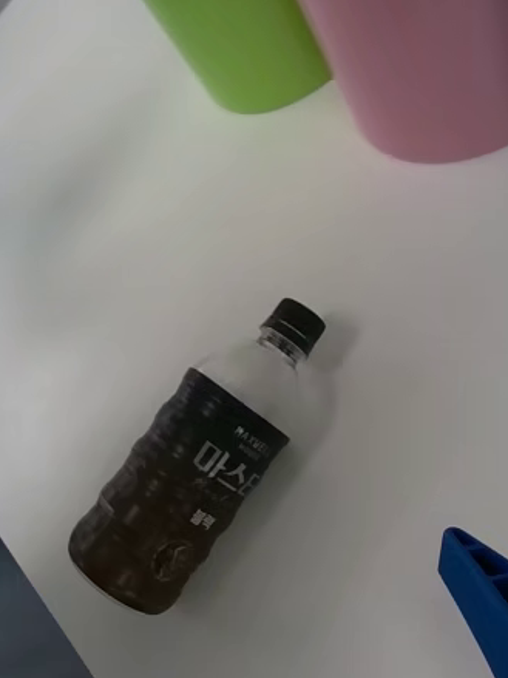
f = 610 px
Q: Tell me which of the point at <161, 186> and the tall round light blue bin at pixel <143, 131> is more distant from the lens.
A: not visible
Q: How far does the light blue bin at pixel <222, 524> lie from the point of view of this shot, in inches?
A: can't see any light blue bin
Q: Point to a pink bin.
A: <436, 8>
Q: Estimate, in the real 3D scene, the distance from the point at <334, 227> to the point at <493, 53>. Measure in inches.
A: 5.1
